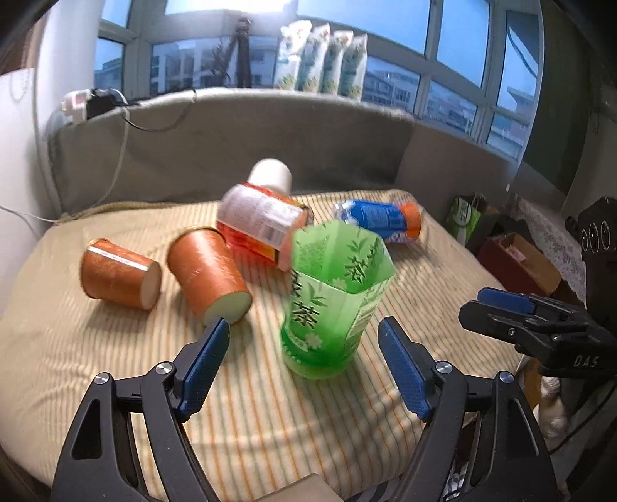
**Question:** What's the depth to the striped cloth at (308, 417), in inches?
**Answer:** The striped cloth at (308, 417) sits about 6.2 in away.

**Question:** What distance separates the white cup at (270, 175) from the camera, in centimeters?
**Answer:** 33.9 cm.

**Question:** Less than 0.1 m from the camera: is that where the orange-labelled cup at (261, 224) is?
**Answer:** No.

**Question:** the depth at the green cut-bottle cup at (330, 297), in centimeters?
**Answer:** The camera is 12.0 cm from the green cut-bottle cup at (330, 297).

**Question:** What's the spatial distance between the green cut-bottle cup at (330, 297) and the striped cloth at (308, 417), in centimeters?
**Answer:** It's about 11.3 cm.

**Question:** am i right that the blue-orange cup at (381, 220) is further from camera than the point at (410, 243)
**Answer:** No.

